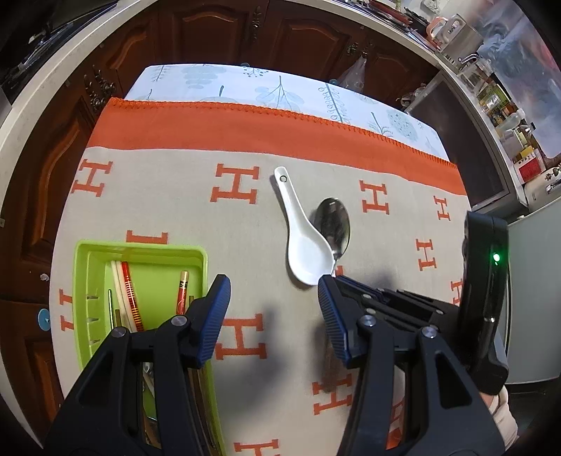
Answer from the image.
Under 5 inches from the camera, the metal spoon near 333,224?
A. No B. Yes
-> A
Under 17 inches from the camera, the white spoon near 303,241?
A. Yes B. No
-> A
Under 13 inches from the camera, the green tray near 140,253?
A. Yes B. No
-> A
